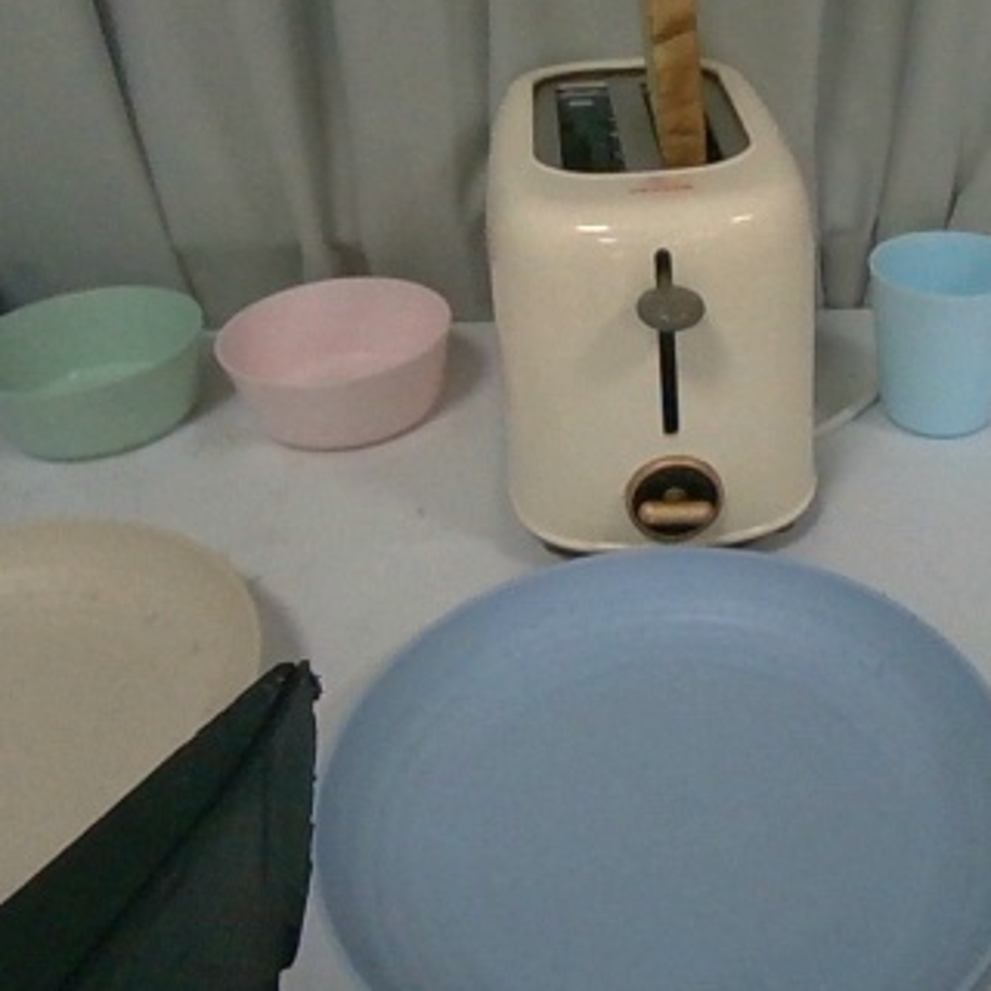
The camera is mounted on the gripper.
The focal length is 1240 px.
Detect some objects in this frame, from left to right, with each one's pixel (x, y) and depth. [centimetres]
pink bowl: [326, 363], 67.7 cm
cream toaster: [654, 317], 44.6 cm

